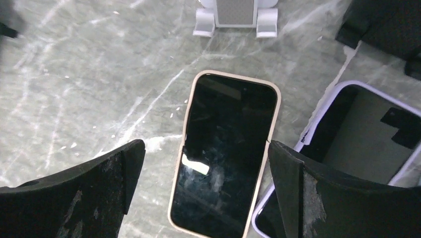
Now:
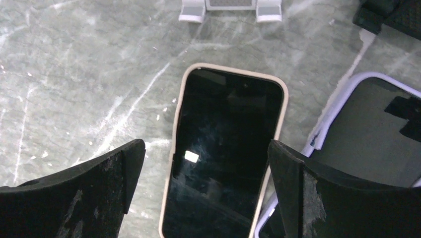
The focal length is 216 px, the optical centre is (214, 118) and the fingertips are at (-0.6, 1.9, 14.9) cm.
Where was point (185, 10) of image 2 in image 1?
[198, 27]
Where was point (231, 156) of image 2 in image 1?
[232, 150]
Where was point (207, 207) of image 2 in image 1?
[210, 193]
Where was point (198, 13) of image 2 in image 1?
[208, 29]
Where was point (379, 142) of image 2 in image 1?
[360, 141]
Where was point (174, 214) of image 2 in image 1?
[181, 200]
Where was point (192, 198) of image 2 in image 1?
[198, 186]
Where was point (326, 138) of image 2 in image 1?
[314, 135]
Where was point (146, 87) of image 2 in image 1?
[163, 89]
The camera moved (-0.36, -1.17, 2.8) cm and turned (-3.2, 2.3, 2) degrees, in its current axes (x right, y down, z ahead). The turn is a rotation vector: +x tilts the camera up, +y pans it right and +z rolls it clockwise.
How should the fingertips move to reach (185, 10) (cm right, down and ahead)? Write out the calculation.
Match in image 1: (198, 27)
Lens distortion: small
Without the rotation = (198, 27) rotated by (3.2, -2.3, -2) degrees = (185, 13)
Shift in y = 13 - 10 = 3 px, too small to triangulate
Depth ~ 14.5 cm
Right of the camera = (x - centre x) * depth / focal length = (185 - 214) * 14.5 / 216 = -1.9 cm
Down from the camera = (y - centre y) * depth / focal length = (10 - 118) * 14.5 / 216 = -7.2 cm
From the fingertips = (right, down, depth) - fingertips = (-1.9, -7.2, 14.5) - (-0.6, 1.9, 14.9) = (-1.3, -9.1, -0.4) cm
Between the fingers? no
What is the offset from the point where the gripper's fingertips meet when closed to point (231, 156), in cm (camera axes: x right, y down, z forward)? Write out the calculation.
Match in image 1: (232, 150)
Lens distortion: small
Without the rotation = (232, 150) rotated by (3.2, -2.3, -2) degrees = (224, 137)
Shift in y = 137 - 156 = -19 px
Pixels from centre = 137 - 118 = 19 px
Depth = (focal length * move down - pixels from centre * move ahead) / shift = (216 * (-1.17) - 19 * 2.8) / (-19) = (-252.72 - 53.2) / (-19) = -305.92 / (-19) = 16.1 cm
Right of the camera = (x - centre x) * depth / focal length = (231 - 214) * 16.1 / 216 = 1.3 cm
Down from the camera = (y - centre y) * depth / focal length = (156 - 118) * 16.1 / 216 = 2.8 cm
From the fingertips = (right, down, depth) - fingertips = (1.3, 2.8, 16.1) - (-0.6, 1.9, 14.9) = (1.9, 0.9, 1.2) cm
Between the fingers? maybe
